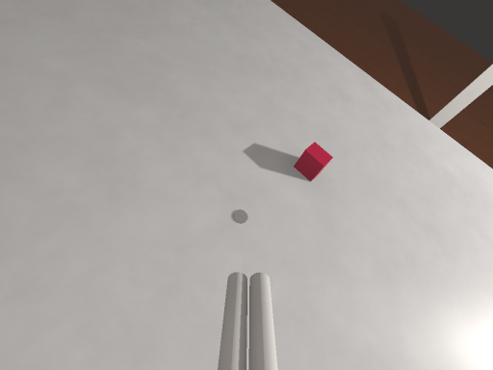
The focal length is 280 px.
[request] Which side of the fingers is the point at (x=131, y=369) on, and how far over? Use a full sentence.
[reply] Taken left-right from the claw, the point at (x=131, y=369) is located 11.8 cm left.
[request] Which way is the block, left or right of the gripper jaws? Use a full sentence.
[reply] To bring the tool in line with the block, nudge it right.
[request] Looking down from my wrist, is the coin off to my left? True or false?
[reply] True.
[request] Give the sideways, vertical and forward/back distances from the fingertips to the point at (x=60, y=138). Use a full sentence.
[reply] Getting the fingertips onto the point at (x=60, y=138) requires moving 26.7 cm left, 0.3 cm up and 28.6 cm forward.
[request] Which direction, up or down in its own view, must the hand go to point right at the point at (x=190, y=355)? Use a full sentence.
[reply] The gripper, to aim squarely at the point at (x=190, y=355), must move in the image down.
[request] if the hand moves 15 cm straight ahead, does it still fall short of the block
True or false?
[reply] True.
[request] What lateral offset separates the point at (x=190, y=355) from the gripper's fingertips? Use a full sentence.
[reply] The left/right displacement of the point at (x=190, y=355) relative to the tool tip is 6.3 cm left.
